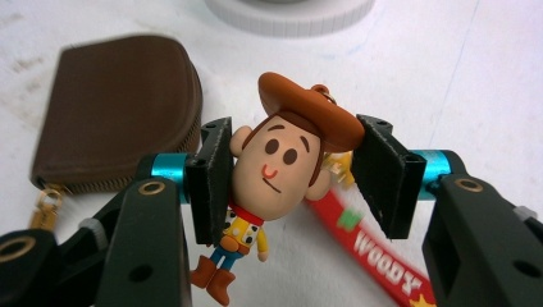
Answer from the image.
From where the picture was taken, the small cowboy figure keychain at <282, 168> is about 9.1 centimetres away.
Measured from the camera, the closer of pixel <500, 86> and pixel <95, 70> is pixel <95, 70>.
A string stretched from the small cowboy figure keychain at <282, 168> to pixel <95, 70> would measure 14.3 centimetres.
